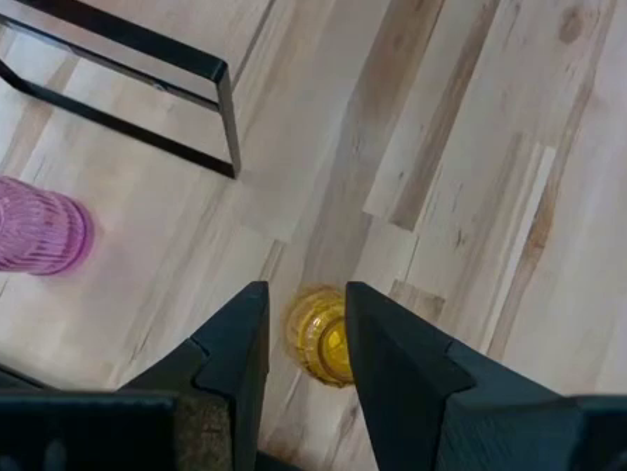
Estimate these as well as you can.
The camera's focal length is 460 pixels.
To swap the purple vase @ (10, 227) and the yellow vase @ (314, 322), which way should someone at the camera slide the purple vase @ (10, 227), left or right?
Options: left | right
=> right
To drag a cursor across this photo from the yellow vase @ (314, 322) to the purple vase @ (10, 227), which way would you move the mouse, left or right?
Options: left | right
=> left
